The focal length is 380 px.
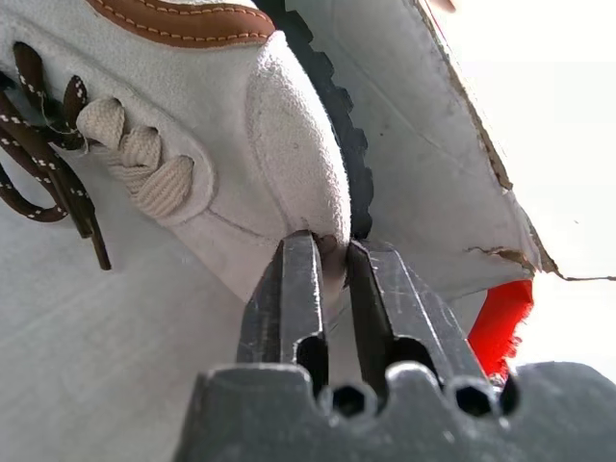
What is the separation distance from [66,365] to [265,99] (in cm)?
9.2

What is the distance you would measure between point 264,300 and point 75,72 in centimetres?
7.6

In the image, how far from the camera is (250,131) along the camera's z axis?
0.087m

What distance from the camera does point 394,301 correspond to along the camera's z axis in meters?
0.069

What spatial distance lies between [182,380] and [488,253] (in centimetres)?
10.2

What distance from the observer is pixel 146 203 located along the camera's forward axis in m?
0.107

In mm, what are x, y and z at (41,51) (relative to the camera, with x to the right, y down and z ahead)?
(-66, -45, 95)

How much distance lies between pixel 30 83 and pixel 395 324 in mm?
107

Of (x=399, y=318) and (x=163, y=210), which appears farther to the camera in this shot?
(x=163, y=210)

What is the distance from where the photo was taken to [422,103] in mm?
103

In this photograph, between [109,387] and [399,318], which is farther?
[109,387]

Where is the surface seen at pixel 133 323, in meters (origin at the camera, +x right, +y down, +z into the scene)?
(-0.053, 0.029, 0.118)

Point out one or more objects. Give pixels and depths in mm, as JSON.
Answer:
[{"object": "shoe", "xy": [192, 126], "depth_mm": 94}]

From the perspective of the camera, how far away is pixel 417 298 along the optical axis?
0.071m

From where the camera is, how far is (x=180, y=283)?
5.03 inches

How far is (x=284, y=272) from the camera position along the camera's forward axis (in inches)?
3.02

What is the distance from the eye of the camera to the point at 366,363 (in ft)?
0.246
